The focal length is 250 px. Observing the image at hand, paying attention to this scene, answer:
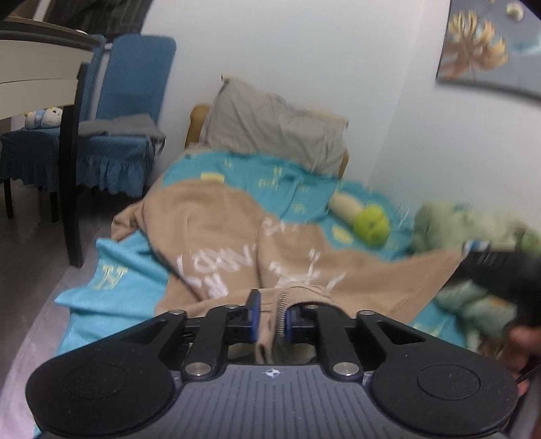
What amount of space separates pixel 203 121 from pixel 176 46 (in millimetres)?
494

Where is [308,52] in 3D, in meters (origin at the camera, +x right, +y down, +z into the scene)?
(0.191, -0.969, 1.078)

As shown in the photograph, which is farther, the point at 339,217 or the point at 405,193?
the point at 405,193

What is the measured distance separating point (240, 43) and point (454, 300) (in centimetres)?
138.1

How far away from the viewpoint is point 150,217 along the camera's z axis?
0.36 metres

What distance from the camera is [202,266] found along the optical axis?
29.3 cm

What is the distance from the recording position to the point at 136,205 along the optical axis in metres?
0.42

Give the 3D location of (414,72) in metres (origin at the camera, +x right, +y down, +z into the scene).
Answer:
(0.850, -0.974, 1.096)

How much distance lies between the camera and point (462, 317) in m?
0.39

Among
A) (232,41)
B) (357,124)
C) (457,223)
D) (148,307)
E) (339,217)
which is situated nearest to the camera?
(148,307)

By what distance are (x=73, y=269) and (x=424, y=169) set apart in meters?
1.62

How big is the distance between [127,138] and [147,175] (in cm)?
20.5

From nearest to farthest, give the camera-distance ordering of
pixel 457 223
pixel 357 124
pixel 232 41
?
pixel 457 223 → pixel 232 41 → pixel 357 124

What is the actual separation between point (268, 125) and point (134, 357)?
1.12 meters

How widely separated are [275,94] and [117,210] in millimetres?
995

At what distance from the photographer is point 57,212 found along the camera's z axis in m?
0.87

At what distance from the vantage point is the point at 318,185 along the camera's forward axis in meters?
0.96

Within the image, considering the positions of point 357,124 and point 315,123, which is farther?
point 357,124

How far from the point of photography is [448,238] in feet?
1.52

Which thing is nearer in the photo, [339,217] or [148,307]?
[148,307]

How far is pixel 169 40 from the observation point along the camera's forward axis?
36.42 inches

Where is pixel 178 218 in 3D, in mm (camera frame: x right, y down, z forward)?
(-145, -24, 368)

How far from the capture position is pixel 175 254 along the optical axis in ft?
1.00
